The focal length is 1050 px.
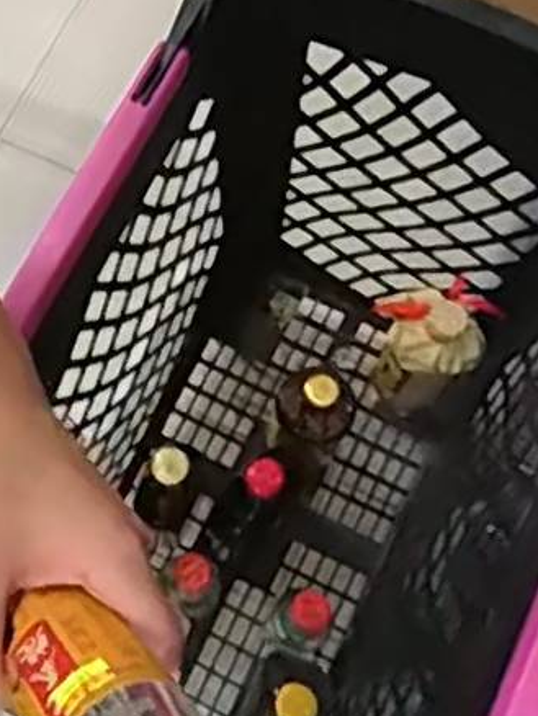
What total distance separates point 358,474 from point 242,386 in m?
0.144

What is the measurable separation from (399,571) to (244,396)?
0.740 feet

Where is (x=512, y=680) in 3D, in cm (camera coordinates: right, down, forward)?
(14.3, 19.2, 65.0)

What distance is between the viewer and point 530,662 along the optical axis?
2.134 ft

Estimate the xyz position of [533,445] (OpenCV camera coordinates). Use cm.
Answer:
(22.2, 7.4, 92.6)

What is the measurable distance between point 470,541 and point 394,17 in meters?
0.473

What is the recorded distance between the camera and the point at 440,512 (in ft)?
3.397

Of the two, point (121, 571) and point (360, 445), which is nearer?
point (121, 571)

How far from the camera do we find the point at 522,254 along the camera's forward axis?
883 mm

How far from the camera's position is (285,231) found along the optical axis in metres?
1.010

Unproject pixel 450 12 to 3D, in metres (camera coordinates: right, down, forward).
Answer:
(0.120, -0.232, 0.719)

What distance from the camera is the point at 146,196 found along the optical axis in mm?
744

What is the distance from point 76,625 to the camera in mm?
392

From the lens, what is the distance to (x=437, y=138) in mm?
815

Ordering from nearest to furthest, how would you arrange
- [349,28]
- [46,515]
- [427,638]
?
1. [46,515]
2. [349,28]
3. [427,638]

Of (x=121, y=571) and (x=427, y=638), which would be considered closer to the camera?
(x=121, y=571)

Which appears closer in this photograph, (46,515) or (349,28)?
(46,515)

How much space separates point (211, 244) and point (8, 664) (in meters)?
0.588

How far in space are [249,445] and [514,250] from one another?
331mm

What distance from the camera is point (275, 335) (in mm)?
1094

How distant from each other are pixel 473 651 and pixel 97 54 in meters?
1.265

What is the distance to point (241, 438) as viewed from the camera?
1075mm

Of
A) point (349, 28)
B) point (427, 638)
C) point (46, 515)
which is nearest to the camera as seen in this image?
point (46, 515)
